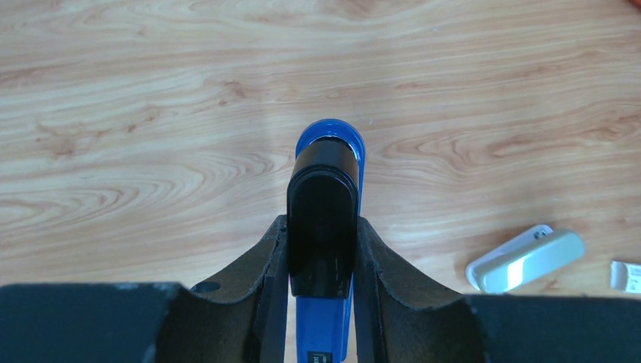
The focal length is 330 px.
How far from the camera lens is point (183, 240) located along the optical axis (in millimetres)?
334

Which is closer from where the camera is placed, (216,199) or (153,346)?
(153,346)

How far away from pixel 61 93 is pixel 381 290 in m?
0.399

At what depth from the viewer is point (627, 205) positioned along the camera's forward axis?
36.4cm

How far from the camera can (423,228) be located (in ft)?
1.146

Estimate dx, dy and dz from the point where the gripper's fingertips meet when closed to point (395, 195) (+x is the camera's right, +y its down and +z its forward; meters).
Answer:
(0.075, -0.006, 0.199)

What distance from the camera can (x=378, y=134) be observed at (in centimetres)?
34.9

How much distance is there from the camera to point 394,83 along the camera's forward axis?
13.85 inches

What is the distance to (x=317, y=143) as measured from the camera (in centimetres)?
13.9

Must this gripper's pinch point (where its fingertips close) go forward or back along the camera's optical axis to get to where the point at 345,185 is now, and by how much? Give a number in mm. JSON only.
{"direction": "back", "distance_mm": 33}

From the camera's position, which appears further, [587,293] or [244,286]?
[587,293]

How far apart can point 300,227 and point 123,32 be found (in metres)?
0.340

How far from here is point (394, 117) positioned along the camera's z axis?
1.151 feet

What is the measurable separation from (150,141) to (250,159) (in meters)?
0.104

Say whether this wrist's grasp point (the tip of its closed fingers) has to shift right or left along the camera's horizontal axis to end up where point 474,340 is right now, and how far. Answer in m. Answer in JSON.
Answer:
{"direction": "right", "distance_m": 0.018}

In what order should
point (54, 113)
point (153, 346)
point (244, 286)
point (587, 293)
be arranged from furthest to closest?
point (587, 293) > point (54, 113) > point (244, 286) > point (153, 346)

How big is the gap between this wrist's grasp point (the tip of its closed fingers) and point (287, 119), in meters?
0.216

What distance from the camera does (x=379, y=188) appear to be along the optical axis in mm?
348

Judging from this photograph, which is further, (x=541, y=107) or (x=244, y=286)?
(x=541, y=107)

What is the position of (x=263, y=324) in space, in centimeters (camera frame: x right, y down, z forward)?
(-1.3, 2.9, 6.8)

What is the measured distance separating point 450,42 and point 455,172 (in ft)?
0.470

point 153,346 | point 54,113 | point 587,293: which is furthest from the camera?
point 587,293

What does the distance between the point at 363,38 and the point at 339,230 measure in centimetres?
28.9

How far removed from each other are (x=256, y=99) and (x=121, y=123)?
14.1 cm

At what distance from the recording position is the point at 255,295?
6.7cm

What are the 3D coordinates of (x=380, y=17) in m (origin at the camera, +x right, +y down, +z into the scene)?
(0.059, -0.182, 0.353)

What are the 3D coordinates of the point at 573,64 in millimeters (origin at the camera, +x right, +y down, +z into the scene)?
(279, -135, 365)
